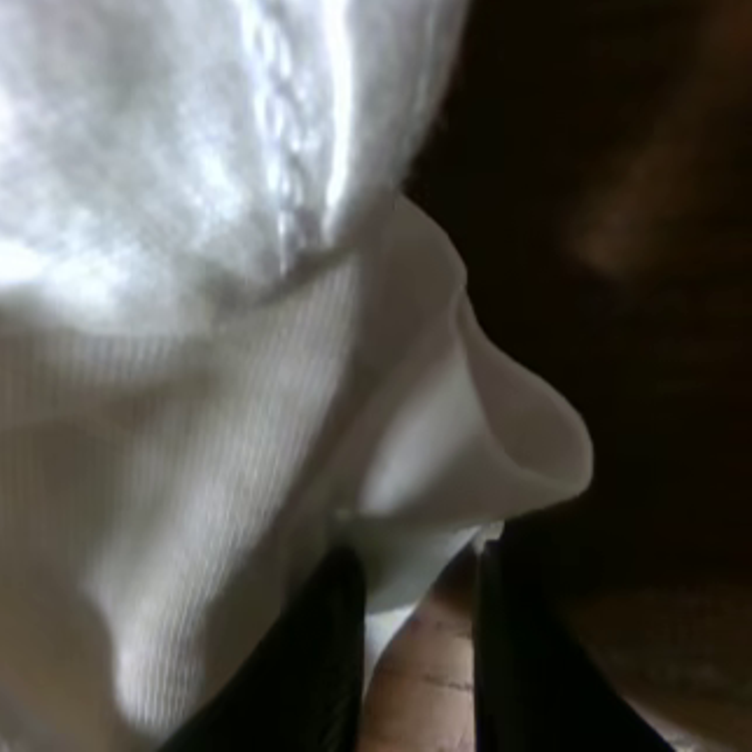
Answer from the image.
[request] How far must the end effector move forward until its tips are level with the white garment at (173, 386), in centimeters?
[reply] 1.9
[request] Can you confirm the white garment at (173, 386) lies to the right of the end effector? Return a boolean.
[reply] False
